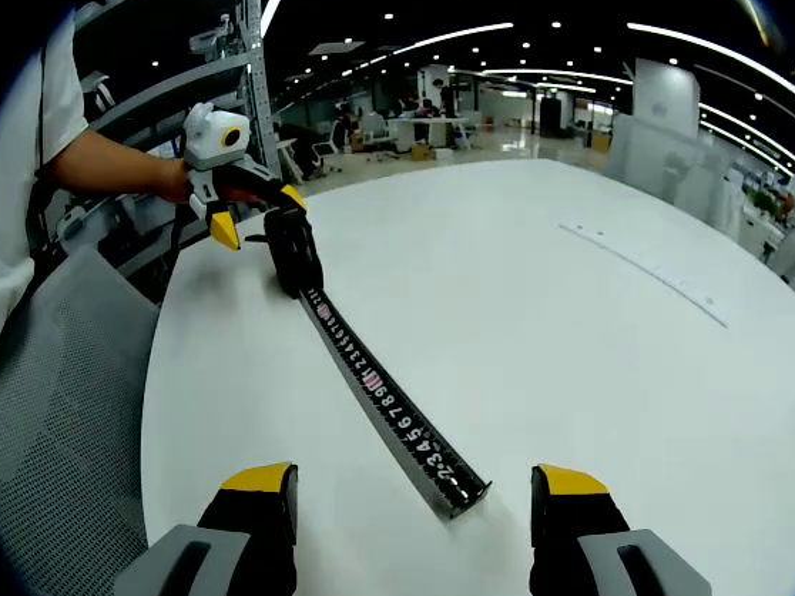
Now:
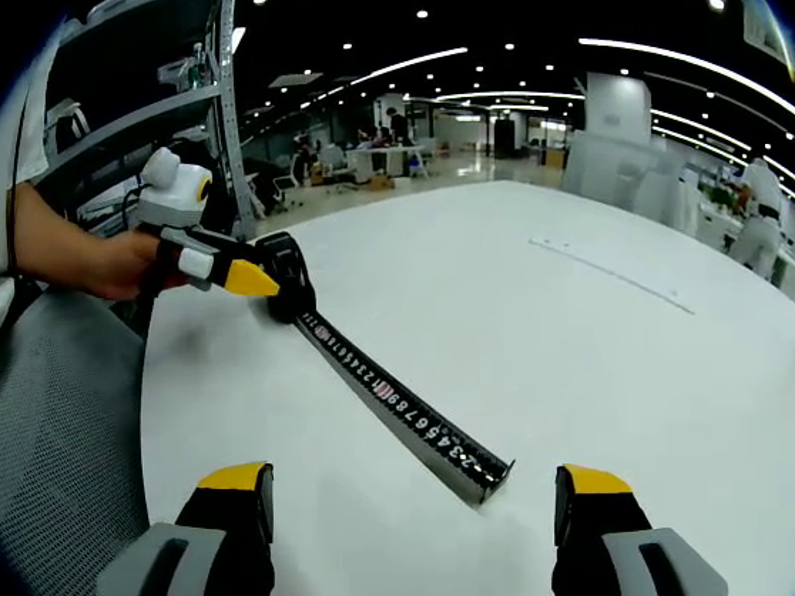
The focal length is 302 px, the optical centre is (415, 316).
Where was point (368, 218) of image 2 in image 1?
[397, 190]
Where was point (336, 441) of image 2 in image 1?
[318, 429]
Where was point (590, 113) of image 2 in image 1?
[638, 99]
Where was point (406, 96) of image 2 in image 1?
[451, 68]
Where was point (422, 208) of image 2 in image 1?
[454, 183]
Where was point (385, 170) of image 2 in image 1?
[427, 140]
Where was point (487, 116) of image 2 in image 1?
[534, 93]
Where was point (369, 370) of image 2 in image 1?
[362, 356]
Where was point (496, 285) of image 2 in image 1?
[517, 273]
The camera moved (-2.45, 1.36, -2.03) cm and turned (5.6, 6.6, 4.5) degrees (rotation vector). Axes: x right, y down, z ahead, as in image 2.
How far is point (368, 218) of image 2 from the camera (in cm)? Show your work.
In image 1: (397, 190)
Lens distortion: too large to triangulate
Estimated depth ≈ 64.8 cm
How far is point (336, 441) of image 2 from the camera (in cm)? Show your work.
In image 1: (318, 429)
Lens distortion: too large to triangulate
Estimated depth ≈ 18.7 cm
